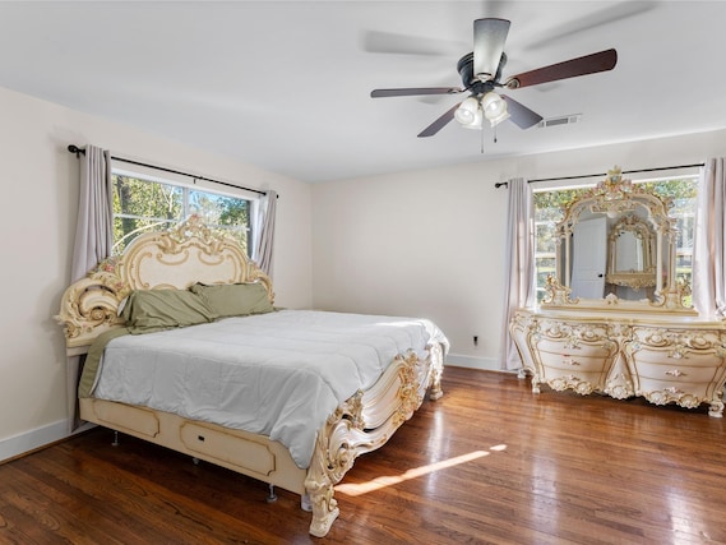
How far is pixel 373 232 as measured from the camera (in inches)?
195

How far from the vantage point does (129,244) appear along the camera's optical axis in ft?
10.8

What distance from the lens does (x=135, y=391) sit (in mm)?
2415

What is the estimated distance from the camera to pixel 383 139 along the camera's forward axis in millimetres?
3474

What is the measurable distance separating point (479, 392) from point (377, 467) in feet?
5.43

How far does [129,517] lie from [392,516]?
1377mm

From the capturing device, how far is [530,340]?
3.47 m

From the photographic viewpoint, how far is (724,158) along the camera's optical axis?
3.06 meters

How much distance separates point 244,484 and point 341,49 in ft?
8.59

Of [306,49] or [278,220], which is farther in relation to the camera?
[278,220]

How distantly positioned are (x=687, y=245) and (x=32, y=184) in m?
5.61

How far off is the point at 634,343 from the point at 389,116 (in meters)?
2.91

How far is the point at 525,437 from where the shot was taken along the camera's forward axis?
2602 mm

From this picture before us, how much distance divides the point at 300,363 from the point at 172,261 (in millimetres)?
2252

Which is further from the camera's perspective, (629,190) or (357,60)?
(629,190)

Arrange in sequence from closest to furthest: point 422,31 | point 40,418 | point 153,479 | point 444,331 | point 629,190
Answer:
point 422,31
point 153,479
point 40,418
point 629,190
point 444,331

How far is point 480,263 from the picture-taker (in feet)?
13.9

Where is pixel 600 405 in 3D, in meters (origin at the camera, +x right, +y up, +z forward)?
(2.19, -1.22, 3.15)

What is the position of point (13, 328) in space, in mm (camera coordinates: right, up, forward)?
(-2435, -391, 2559)

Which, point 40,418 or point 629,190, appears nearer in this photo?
point 40,418

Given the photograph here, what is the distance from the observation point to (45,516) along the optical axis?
194 centimetres

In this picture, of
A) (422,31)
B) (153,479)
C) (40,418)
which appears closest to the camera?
(422,31)

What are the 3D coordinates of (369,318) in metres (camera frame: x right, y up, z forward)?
(0.07, -0.45, 3.45)
